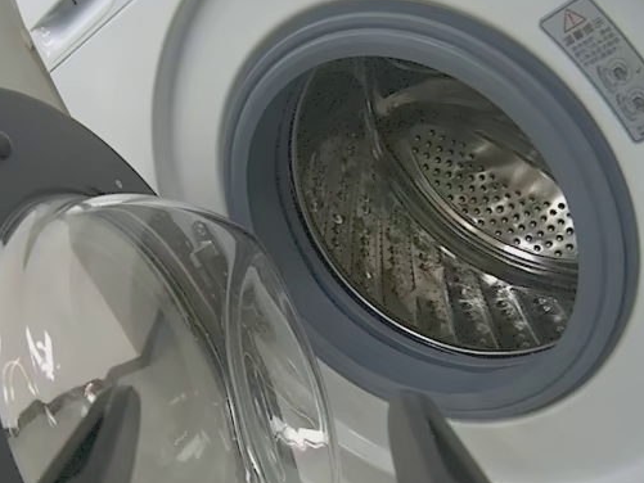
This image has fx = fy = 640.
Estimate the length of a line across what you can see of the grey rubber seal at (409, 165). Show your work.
Physical size ~ 30.2 cm
Opposite edges: (312, 12), (557, 398)
Size in the image = sqrt((557 - 312)**2 + (398 - 12)**2) = 457 px
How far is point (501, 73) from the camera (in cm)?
33.5
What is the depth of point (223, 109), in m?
0.490
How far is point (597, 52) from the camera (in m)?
0.300
